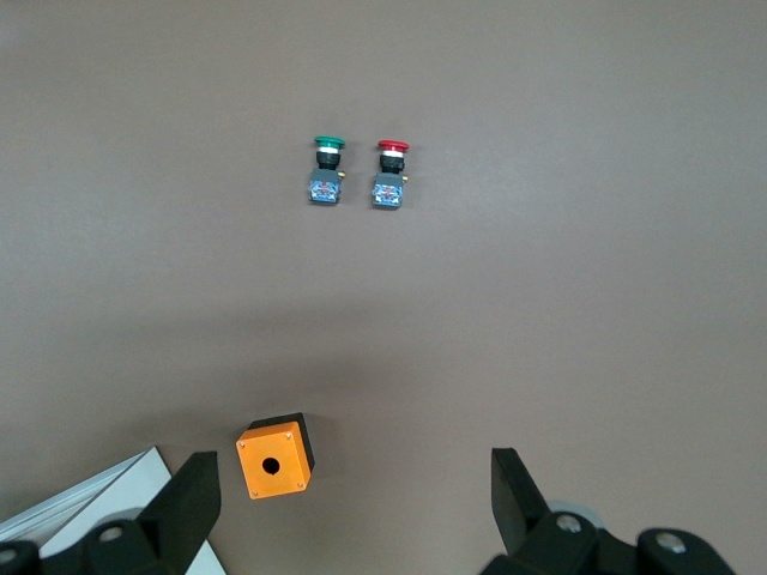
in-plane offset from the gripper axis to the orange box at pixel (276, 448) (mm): left 121, down 182
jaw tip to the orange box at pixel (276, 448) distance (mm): 445
